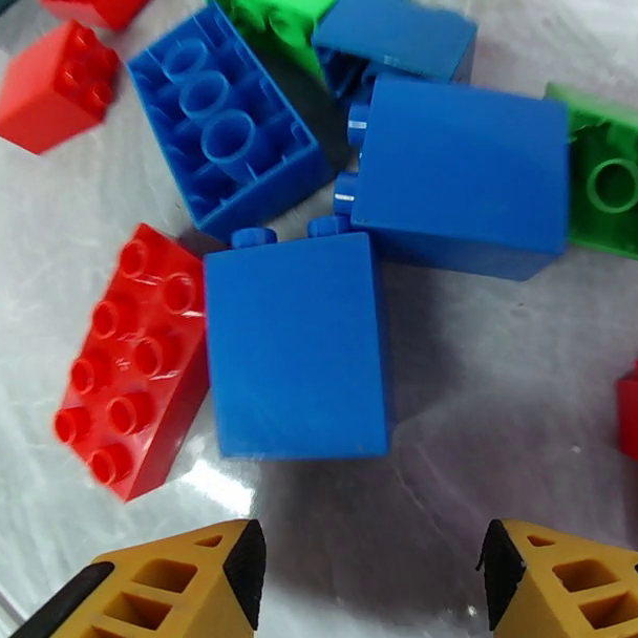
If this photo were mirrored left-to-right, would the blue brick seen at (299, 346) then appear to the left of the red brick seen at (133, 373)?
=> yes
Which way would a fan aimed from the red brick seen at (133, 373) at the blue brick seen at (299, 346) push the air, left or right as seen by the camera?
=> right
